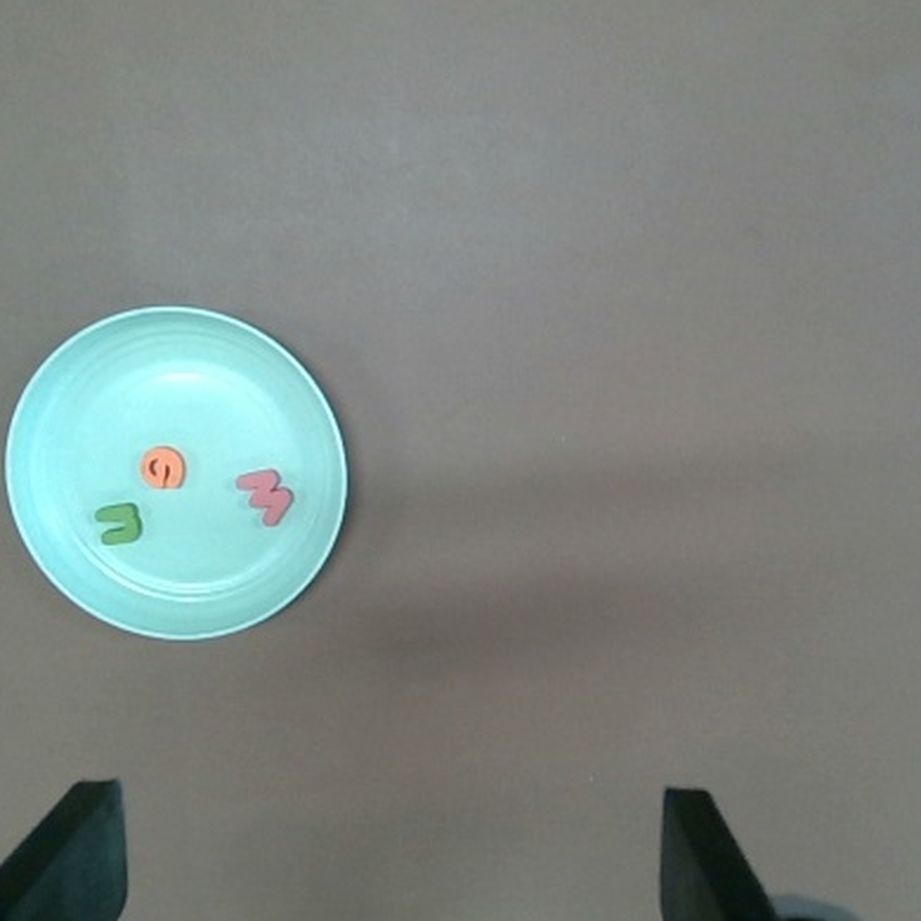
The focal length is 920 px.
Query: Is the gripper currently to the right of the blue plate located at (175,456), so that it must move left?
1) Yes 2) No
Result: 1
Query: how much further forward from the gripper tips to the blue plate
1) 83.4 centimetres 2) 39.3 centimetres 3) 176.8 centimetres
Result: 2
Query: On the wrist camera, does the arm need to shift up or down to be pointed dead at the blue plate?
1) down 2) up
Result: 2
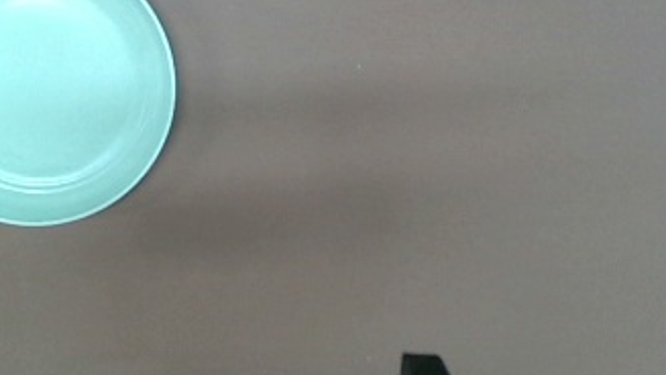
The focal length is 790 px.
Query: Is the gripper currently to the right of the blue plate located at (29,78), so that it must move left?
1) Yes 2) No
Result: 1
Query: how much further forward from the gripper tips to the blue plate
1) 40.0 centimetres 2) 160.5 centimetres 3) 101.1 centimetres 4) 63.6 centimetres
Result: 1
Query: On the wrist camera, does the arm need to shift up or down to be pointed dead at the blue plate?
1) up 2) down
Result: 1
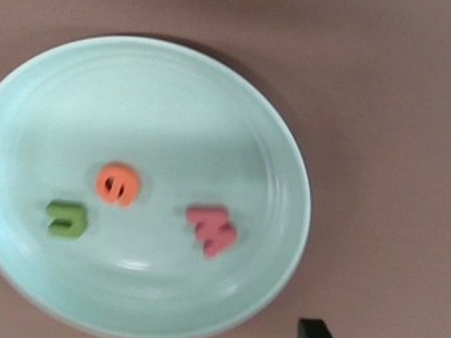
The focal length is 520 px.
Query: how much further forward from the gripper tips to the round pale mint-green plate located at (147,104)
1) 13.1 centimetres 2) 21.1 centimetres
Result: 1
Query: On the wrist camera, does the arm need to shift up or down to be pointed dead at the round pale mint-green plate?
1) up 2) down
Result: 1
